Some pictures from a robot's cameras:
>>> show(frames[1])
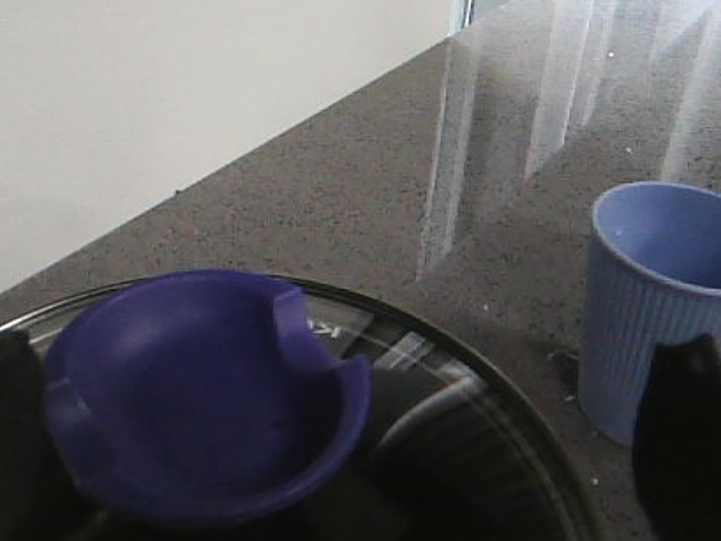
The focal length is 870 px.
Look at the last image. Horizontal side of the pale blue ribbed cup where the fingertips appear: left
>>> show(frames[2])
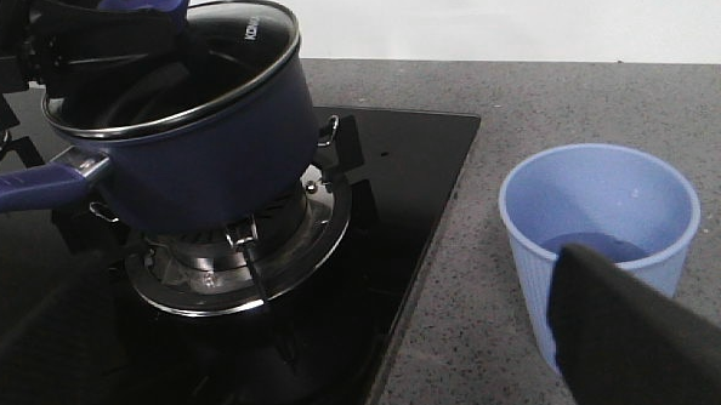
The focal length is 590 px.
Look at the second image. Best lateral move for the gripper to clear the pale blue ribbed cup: left.
